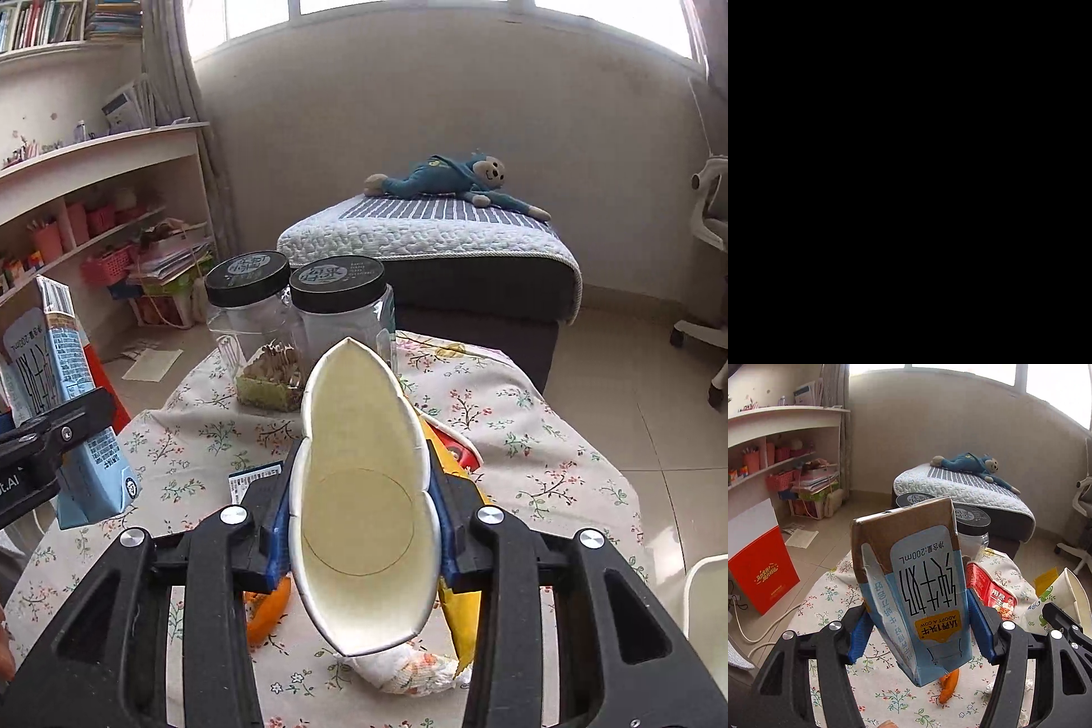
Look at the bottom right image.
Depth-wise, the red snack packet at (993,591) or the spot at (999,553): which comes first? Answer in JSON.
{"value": "red snack packet at (993,591)"}
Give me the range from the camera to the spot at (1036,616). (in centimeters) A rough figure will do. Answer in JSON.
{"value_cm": 13}
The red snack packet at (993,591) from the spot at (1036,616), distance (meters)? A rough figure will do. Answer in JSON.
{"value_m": 0.18}
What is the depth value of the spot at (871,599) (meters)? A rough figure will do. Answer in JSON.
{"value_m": 0.08}
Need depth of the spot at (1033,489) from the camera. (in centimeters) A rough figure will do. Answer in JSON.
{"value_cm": 99}
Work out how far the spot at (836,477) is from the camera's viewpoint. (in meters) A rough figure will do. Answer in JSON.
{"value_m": 1.07}
